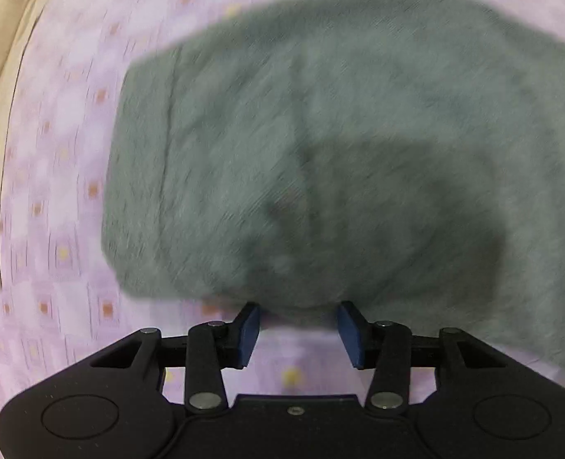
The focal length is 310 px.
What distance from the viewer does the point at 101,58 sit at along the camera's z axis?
16.9 centimetres

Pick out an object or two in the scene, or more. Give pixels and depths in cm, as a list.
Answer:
- grey pants (336, 167): 12.5 cm
- lilac patterned bedsheet (60, 282): 17.7 cm

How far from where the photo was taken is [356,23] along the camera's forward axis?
12.3 centimetres

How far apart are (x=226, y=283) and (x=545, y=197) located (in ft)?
0.52

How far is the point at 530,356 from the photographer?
0.363ft

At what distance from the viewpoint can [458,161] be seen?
0.375 feet

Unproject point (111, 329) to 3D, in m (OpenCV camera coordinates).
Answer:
(-0.109, 0.062, 0.167)

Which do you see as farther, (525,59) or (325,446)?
(525,59)

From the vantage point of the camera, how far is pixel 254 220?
0.13m

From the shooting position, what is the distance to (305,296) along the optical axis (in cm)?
13.2

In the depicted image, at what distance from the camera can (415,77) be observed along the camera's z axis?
0.387 feet

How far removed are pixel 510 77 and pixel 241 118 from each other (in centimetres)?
13.7

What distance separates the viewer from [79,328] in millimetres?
170

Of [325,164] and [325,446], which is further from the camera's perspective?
[325,164]

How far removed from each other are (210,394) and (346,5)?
0.558 ft

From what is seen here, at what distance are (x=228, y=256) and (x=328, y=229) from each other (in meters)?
0.04

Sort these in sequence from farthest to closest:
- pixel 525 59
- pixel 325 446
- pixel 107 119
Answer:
pixel 107 119, pixel 525 59, pixel 325 446

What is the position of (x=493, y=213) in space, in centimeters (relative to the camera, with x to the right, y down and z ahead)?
(9.2, -0.8, 11.2)
